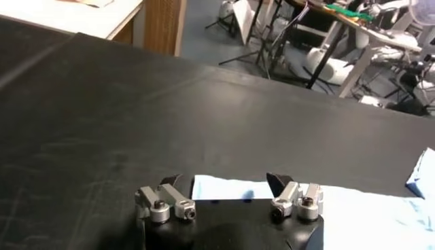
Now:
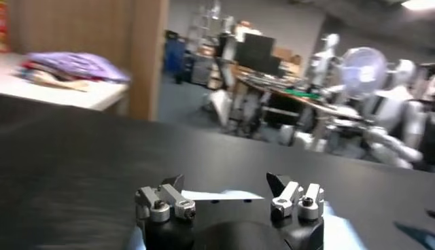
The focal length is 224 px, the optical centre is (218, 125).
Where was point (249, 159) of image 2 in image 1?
[334, 131]
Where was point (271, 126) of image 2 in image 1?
[296, 47]
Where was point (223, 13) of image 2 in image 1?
out of view
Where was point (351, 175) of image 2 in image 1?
out of view
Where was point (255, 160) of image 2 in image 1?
[342, 133]
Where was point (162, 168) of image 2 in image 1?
[234, 157]
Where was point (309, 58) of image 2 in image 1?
out of view
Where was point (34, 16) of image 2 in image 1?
out of view
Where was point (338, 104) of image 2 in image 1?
[397, 31]
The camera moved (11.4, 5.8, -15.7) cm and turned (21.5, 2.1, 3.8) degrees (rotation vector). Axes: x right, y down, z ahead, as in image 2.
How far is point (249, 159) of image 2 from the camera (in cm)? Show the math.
Match in image 1: (334, 131)
Lens distortion: small
With the camera's turn undone = (334, 131) rotated by (-21.5, -2.1, -3.8) degrees = (335, 211)
Shift in x = 335 - 249 = 86 px
Pixels from centre = 335 - 218 = 117 px
Depth = (focal length * move right - pixels from centre * move ahead) / shift = (224 * 11.4 - 117 * (-15.7)) / 86 = (2553.6 - (-1836.9)) / 86 = 4390.5 / 86 = 51.1 cm
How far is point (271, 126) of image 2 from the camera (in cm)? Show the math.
Match in image 1: (296, 47)
Lens distortion: small
With the camera's turn undone = (296, 47) rotated by (-21.5, -2.1, -3.8) degrees = (280, 130)
Shift in x = 280 - 271 = 9 px, too small to triangulate
Depth by eye ≈ 383.2 cm
